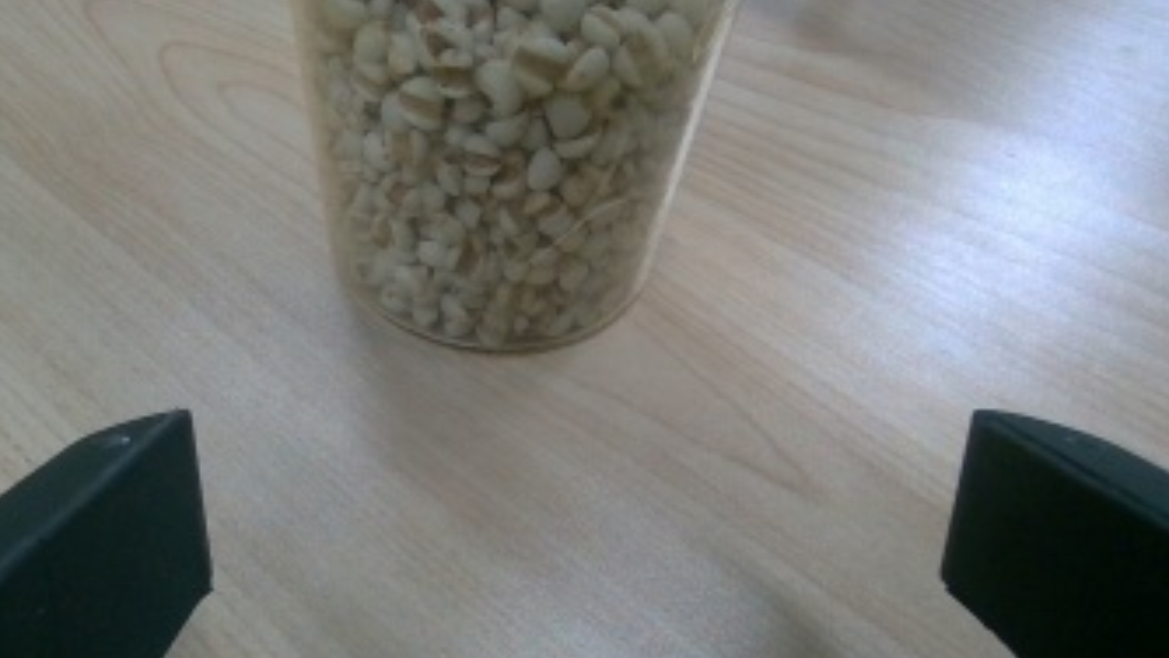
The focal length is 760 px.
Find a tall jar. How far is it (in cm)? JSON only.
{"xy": [509, 78], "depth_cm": 10.3}
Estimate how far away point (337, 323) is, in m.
0.15
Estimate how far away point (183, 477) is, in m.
0.09
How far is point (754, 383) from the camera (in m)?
0.15
